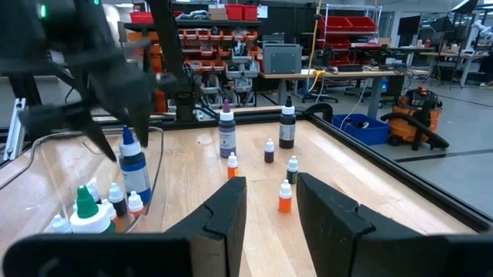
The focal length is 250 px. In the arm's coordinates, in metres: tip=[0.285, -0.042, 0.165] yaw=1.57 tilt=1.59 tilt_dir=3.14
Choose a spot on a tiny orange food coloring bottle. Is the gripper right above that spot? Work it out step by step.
Tiny orange food coloring bottle: at (285, 191)
Going straight down, the gripper lands: below the image
Gap right in the image ≈ 0.041 m
Gap up in the image ≈ 0.210 m
Image right, in the arm's axes = (cos(yaw), sin(yaw)) = (cos(1.57), sin(1.57)) = (0.001, 1.000)
Image up, in the arm's axes = (-sin(yaw), cos(yaw)) = (-1.000, 0.001)
Move = gap right · image right + gap up · image up = 0.041 · (0.001, 1.000) + 0.210 · (-1.000, 0.001) = (-0.210, 0.041) m
Target = tip + move = (0.285, -0.042) + (-0.210, 0.041) = (0.075, -0.001) m
Distance to move = √((-0.210)² + 0.041²) = 0.214 m
Lined up (within 0.02 m)? 0.214 ≥ 0.02, so no
